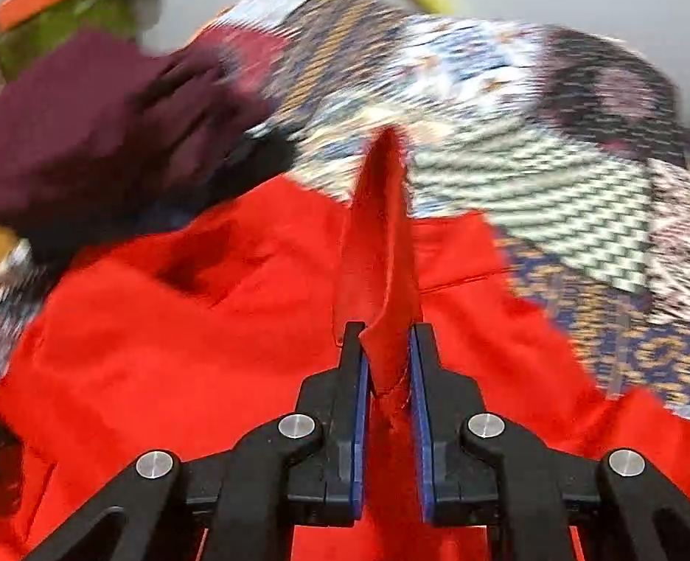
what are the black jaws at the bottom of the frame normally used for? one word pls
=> Gripping
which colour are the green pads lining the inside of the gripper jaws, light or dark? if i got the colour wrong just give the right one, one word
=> Blue
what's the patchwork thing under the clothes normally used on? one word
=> Bed
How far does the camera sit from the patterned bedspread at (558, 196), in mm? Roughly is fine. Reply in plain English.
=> Its depth is about 439 millimetres.
